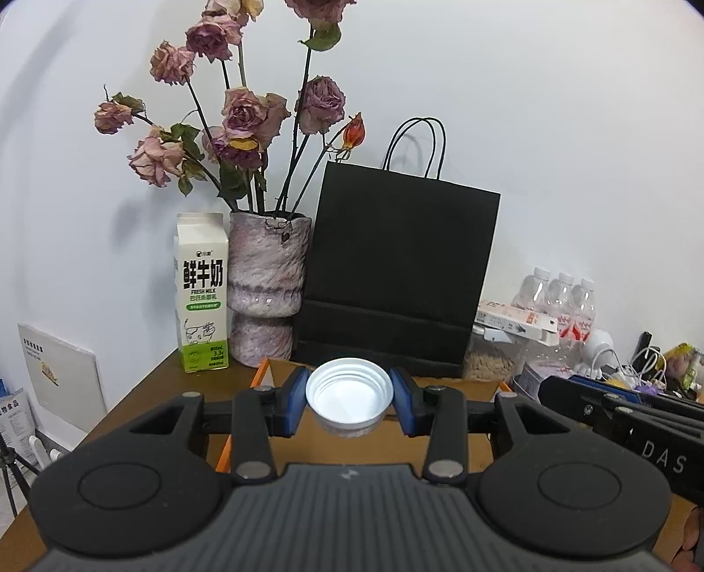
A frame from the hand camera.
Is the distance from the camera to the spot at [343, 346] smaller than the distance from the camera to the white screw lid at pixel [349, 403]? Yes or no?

No

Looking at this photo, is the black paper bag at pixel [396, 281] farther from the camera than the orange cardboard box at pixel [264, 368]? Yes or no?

Yes

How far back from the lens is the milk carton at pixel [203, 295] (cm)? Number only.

42.7

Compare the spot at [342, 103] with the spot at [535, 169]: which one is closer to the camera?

spot at [342, 103]

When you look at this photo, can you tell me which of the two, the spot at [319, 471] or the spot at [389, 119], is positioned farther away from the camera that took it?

spot at [389, 119]

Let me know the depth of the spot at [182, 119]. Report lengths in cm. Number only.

50.0

